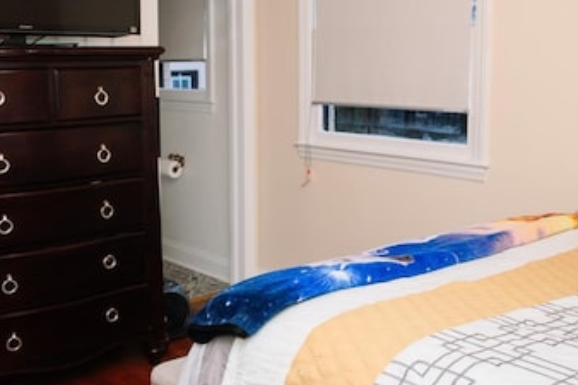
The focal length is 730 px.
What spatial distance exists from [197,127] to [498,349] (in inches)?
131

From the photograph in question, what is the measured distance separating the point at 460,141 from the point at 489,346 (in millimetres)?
1916

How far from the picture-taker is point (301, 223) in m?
4.08

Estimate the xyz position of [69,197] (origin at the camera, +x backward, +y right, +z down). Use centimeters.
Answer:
(-290, -89, 2)

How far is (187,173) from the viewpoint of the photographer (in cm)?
478

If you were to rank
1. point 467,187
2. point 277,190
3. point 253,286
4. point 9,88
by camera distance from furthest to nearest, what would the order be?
1. point 277,190
2. point 467,187
3. point 9,88
4. point 253,286

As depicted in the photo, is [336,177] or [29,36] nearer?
[29,36]

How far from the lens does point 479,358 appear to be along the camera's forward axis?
1504 millimetres

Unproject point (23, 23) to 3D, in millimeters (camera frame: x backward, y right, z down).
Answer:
(-2971, -1121, -714)

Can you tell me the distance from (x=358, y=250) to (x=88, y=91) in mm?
1633

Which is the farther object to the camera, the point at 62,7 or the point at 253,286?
the point at 62,7

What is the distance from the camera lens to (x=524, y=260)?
2222 mm

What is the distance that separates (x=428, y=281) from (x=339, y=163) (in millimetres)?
1874

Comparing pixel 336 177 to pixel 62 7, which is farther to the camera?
pixel 336 177

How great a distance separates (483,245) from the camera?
227 cm

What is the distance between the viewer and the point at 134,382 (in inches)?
123

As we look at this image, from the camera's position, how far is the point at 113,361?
330 centimetres

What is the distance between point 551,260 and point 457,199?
3.67 ft

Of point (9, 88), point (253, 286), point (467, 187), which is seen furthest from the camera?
point (467, 187)

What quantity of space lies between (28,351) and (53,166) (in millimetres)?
742

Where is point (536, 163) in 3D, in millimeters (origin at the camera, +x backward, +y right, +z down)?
(-3039, 994, -121)

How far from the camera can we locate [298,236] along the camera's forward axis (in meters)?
4.11

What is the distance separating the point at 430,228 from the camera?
345 cm
